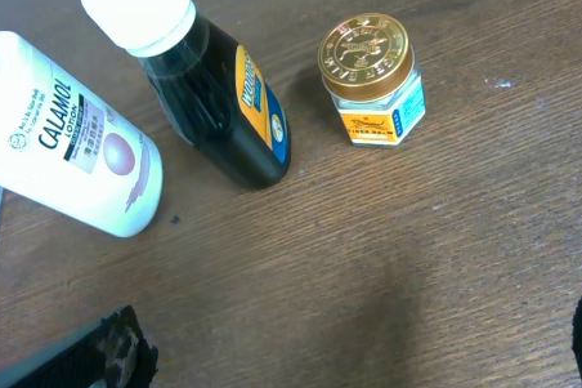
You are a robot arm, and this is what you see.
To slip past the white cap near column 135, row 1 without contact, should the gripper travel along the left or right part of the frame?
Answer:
right
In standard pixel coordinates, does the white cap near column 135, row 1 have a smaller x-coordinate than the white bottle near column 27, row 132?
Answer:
no
